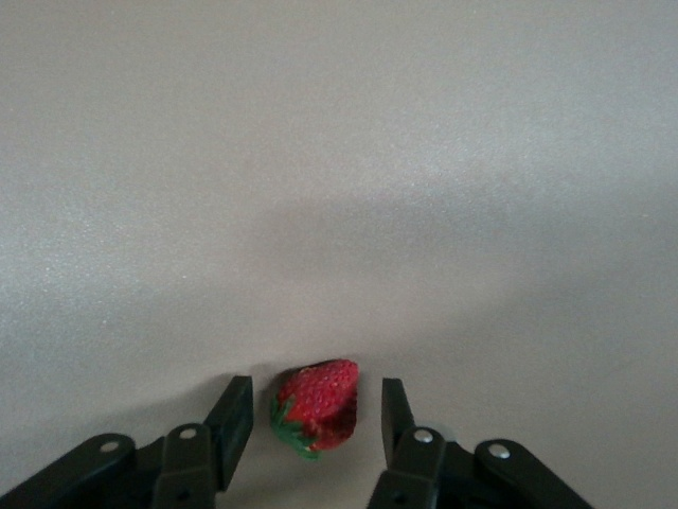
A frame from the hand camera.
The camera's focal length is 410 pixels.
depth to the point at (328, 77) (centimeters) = 16.5
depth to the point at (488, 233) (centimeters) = 17.8
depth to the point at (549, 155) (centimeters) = 18.2
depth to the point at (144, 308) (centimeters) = 15.6
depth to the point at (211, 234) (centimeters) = 16.0
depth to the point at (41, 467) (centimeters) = 15.2
